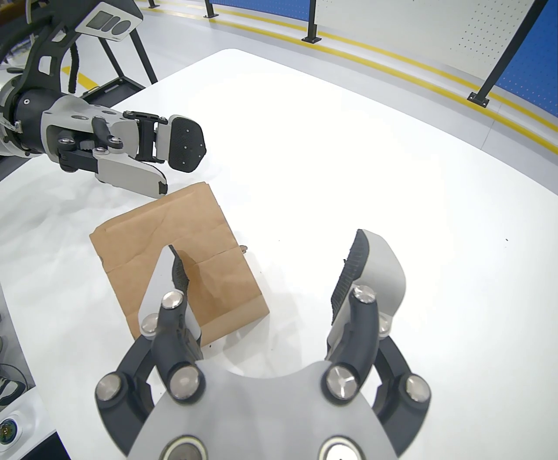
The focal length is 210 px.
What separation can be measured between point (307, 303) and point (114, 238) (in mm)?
173

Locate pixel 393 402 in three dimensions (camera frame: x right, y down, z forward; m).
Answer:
(0.040, 0.054, 0.066)

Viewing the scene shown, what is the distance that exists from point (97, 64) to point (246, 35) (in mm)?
1414

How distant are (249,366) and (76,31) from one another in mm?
315

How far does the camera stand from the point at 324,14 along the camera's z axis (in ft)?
5.001

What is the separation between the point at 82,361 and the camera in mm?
200

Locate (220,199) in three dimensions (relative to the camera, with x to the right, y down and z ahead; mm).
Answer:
(-66, -44, 279)

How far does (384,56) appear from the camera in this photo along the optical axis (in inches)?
60.47

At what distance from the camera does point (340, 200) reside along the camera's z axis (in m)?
0.268

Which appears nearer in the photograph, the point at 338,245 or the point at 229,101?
the point at 338,245

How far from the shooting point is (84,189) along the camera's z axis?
30.2cm

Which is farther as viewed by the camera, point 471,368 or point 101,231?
point 471,368

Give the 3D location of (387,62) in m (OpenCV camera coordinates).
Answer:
(0.921, -1.331, 1.500)

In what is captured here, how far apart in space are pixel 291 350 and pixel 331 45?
2.284 meters

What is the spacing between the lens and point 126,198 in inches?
11.36

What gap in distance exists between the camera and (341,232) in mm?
248

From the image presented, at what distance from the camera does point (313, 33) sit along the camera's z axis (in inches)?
64.47

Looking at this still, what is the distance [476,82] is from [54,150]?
7.484 feet

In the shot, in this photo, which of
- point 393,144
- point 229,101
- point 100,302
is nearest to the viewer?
point 100,302

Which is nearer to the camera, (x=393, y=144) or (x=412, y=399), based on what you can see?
(x=412, y=399)

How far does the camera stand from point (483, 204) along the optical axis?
254 millimetres

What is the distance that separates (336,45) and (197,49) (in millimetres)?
1252

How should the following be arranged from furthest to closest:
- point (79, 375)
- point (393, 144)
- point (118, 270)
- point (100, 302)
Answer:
point (393, 144)
point (100, 302)
point (79, 375)
point (118, 270)
